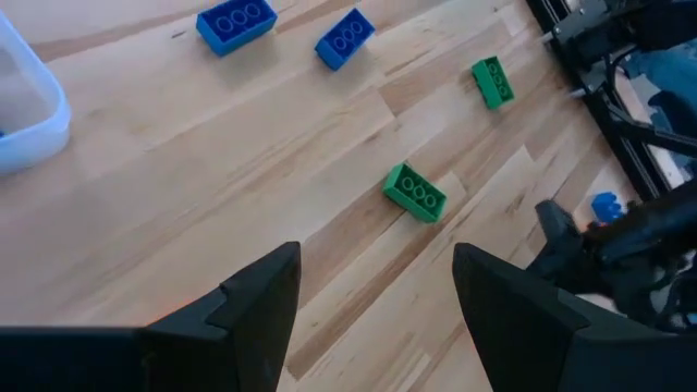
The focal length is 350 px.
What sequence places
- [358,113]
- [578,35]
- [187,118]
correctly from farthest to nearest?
[578,35], [358,113], [187,118]

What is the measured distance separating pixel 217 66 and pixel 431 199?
245 millimetres

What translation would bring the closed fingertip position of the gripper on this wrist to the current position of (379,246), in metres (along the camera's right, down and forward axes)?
(0.019, 0.029, 0.249)

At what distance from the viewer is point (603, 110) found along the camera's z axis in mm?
593

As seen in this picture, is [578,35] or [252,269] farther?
[578,35]

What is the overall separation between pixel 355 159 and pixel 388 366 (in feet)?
0.676

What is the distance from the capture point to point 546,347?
0.215 feet

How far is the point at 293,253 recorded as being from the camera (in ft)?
0.317

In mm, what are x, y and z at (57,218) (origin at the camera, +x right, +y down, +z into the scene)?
(-205, 13, 243)

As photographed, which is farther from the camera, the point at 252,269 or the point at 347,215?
the point at 347,215

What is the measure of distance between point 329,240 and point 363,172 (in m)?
0.080

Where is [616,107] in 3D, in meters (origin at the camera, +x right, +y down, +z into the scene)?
(0.452, -0.156, 0.593)

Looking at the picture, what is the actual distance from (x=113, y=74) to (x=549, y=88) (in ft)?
1.918

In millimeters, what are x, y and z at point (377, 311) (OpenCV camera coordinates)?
(26, 110, 343)

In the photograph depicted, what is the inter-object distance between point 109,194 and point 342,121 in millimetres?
216

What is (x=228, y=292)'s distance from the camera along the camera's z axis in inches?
2.82

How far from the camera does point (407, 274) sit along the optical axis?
0.368 m

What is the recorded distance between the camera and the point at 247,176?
0.310m

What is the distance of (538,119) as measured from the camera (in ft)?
1.738

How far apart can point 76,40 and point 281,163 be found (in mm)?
181

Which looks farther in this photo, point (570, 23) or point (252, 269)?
point (570, 23)

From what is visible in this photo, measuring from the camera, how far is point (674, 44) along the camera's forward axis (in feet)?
1.617

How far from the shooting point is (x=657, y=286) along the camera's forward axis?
32.2 centimetres

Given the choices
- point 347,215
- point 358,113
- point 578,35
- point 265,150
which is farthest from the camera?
point 578,35

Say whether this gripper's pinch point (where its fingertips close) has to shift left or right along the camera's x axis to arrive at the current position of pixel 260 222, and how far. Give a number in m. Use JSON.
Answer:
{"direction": "left", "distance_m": 0.089}

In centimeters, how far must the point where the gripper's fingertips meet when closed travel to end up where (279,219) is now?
22.0

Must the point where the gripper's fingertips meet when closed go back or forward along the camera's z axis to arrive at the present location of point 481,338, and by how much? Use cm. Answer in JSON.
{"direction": "back", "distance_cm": 2.0}
